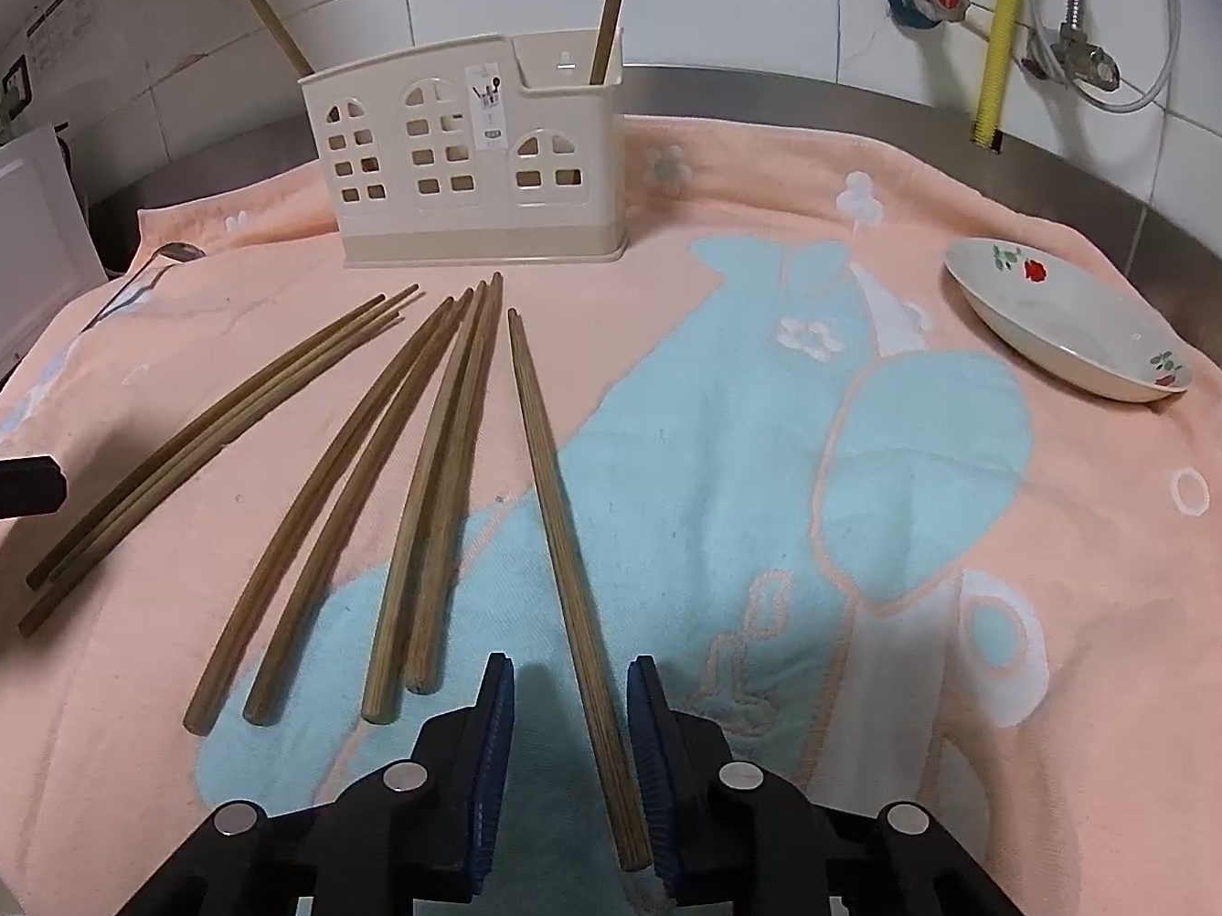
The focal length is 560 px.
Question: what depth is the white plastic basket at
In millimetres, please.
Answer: 257 mm

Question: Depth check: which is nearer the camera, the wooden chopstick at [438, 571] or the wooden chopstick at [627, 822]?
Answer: the wooden chopstick at [627, 822]

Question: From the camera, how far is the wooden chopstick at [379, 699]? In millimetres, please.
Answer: 131 mm

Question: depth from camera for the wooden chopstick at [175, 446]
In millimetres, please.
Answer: 217 mm

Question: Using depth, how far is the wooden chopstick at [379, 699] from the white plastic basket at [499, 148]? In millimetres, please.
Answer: 283 mm

